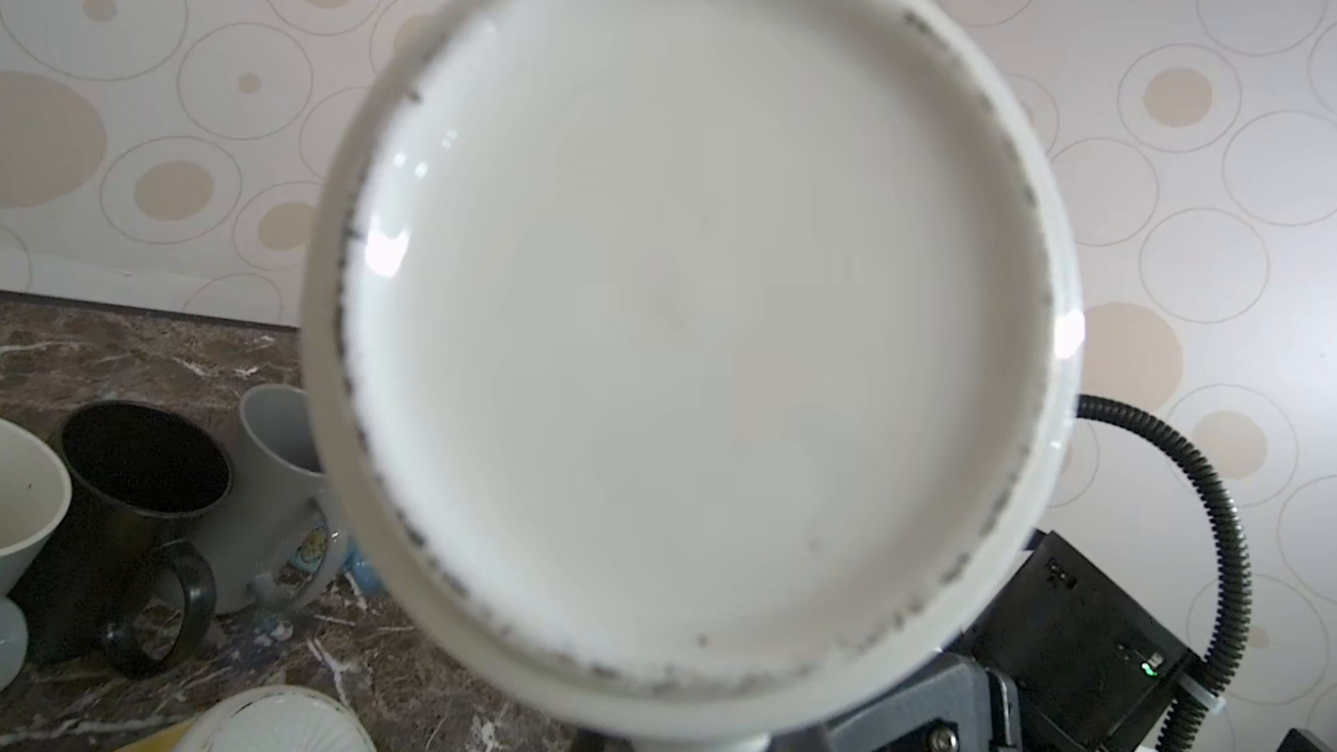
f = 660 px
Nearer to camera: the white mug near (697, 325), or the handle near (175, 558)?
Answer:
The white mug
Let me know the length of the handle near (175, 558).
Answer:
70 mm
